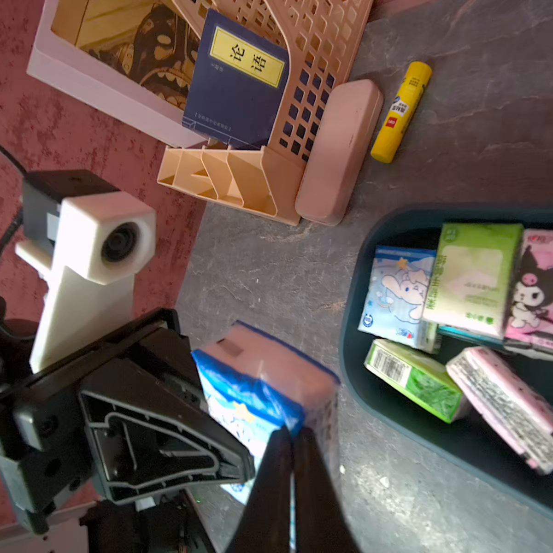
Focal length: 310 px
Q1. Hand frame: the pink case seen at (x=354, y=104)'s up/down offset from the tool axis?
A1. up: 8.7 cm

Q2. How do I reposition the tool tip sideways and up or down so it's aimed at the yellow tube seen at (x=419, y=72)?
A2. right: 13.4 cm; up: 11.6 cm

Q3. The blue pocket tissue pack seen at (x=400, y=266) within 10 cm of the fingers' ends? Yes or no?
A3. no

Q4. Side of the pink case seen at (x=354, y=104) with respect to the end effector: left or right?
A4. right

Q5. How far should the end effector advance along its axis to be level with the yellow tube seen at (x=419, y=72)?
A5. 31.6 cm

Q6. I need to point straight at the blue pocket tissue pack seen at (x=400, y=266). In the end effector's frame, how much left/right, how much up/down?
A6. right: 9.1 cm; down: 2.4 cm

